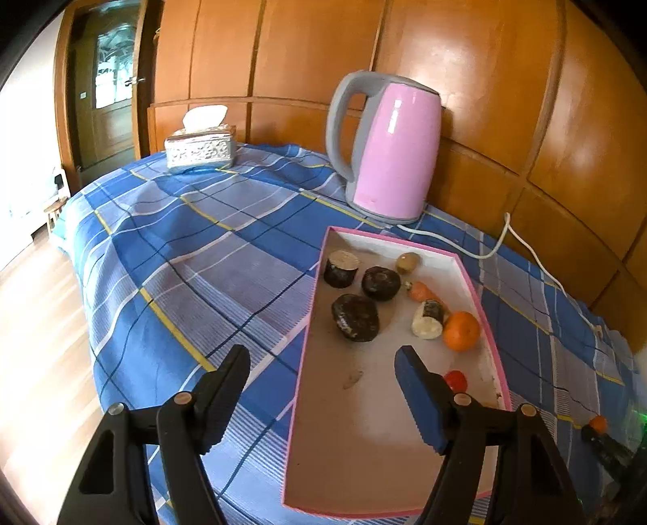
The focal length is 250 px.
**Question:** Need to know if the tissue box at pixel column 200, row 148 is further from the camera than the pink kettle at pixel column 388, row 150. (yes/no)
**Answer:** Yes

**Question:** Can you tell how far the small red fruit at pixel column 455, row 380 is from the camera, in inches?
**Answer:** ~7 in

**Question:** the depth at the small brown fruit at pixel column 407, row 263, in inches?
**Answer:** ~12 in

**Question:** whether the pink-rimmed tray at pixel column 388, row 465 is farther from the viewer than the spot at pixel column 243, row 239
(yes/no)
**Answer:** No

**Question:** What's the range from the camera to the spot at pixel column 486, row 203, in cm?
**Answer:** ~44 cm

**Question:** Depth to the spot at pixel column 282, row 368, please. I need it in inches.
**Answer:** ~8 in

